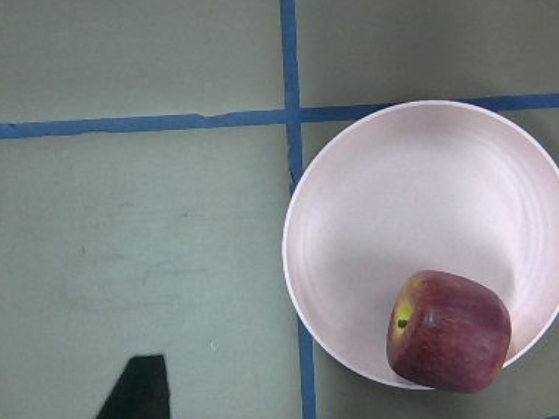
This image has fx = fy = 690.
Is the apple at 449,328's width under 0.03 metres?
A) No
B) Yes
A
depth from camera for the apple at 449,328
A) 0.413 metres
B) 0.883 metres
A
